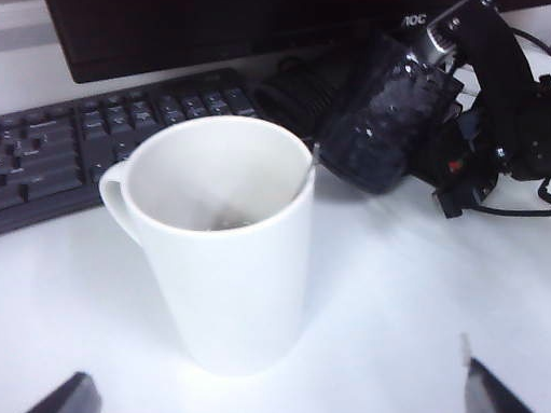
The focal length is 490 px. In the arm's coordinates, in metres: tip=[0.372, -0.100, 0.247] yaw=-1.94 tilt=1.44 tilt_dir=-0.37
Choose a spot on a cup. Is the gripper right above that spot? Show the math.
Cup: pixel (229, 250)
Where the gripper would land: below the picture
Offset right in the picture ≈ -0.029 m
Offset up in the picture ≈ 0.086 m
Picture right, in the arm's axes = (cos(yaw), sin(yaw)) = (cos(-1.94), sin(-1.94)) = (-0.361, -0.933)
Picture up, in the arm's axes = (-sin(yaw), cos(yaw)) = (0.933, -0.361)
Move = offset right × picture right + offset up × picture up = -0.029 × (-0.361, -0.933) + 0.086 × (0.933, -0.361) = (0.091, -0.004) m
New position = tip + move = (0.372, -0.100) + (0.091, -0.004) = (0.463, -0.104) m
Length of the move = √(0.091² + (-0.004)²) = 0.091 m
Lined up (within 0.02 m)? 0.091 ≥ 0.02, so no
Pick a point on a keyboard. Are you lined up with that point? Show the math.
Keyboard: pixel (67, 147)
Where the gripper would land: below the picture
Offset right in the picture ≈ -0.195 m
Offset up in the picture ≈ 0.272 m
Picture right, in the arm's axes = (cos(yaw), sin(yaw)) = (cos(-1.94), sin(-1.94)) = (-0.361, -0.933)
Picture up, in the arm's axes = (-sin(yaw), cos(yaw)) = (0.933, -0.361)
Move = offset right × picture right + offset up × picture up = -0.195 × (-0.361, -0.933) + 0.272 × (0.933, -0.361) = (0.324, 0.084) m
New position = tip + move = (0.372, -0.100) + (0.324, 0.084) = (0.696, -0.016) m
Length of the move = √(0.324² + 0.084²) = 0.335 m
Lined up (within 0.02 m)? 0.335 ≥ 0.02, so no
